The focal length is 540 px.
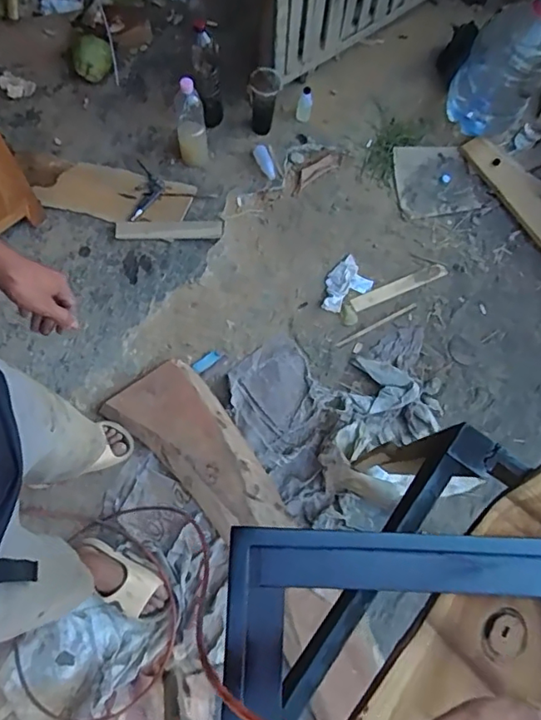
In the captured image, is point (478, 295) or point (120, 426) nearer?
point (120, 426)

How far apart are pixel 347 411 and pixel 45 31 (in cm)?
137.7

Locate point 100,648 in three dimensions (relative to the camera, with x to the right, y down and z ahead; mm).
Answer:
(-379, 643, 1201)

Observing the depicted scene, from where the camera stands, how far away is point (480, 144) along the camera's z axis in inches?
64.50

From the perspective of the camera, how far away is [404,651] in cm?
56.7

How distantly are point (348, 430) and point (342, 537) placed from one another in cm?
82.0

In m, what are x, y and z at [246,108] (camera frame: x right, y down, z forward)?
(-0.068, -0.725, 1.551)

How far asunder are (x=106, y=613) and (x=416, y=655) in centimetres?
88.5

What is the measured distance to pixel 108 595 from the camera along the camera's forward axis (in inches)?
47.30

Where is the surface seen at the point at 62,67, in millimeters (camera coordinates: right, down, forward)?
(-596, -839, 1545)

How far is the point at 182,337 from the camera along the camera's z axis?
1437 mm

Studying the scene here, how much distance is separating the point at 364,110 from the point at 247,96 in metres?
0.358

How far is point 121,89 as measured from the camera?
155.7 cm

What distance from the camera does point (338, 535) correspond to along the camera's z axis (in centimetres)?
55.2

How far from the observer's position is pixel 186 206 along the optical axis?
4.800 feet

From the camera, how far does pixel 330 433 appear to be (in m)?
1.395

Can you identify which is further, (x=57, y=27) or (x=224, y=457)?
(x=57, y=27)

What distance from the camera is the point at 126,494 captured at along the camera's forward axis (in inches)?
52.25

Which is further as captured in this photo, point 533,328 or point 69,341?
point 533,328

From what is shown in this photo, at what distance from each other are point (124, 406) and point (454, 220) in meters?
1.087

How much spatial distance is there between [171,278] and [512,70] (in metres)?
1.061
